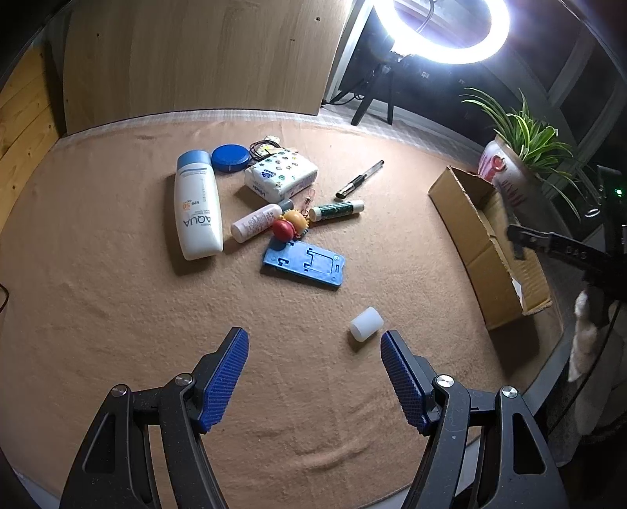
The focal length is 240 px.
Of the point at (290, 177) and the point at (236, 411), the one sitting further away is the point at (290, 177).
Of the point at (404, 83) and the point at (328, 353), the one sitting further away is the point at (404, 83).
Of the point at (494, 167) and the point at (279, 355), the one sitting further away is the point at (494, 167).
